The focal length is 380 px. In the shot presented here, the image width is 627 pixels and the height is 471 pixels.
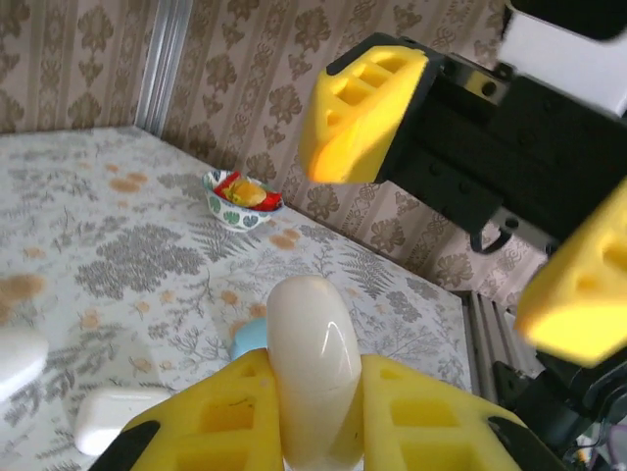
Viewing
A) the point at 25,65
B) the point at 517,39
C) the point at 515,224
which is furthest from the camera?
the point at 25,65

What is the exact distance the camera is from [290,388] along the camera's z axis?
0.075 m

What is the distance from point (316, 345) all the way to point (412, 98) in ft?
0.381

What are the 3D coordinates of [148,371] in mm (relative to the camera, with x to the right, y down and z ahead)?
(-136, 109, 305)

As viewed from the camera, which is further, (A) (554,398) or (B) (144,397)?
(A) (554,398)

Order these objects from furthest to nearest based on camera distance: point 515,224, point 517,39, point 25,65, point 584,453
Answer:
point 25,65, point 584,453, point 515,224, point 517,39

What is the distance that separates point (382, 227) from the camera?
72.9cm

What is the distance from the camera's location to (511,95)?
14.5 cm

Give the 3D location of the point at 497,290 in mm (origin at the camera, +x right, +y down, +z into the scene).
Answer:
(335, 102, 705)

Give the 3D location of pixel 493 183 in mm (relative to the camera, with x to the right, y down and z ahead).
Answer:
(76, -22, 164)

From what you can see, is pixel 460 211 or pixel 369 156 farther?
pixel 460 211

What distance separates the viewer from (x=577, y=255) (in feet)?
0.325

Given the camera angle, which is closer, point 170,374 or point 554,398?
point 170,374

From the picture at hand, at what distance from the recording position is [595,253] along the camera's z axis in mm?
99

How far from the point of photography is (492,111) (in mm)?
160

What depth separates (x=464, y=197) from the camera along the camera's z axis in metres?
0.172

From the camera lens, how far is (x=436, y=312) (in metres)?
0.587

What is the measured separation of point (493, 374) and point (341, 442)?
1.648 feet

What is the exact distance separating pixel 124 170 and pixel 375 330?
0.438 m

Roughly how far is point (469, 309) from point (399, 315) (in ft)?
0.653

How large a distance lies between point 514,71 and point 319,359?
135mm

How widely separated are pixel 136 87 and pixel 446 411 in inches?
32.57

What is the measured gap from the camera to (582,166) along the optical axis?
5.48 inches
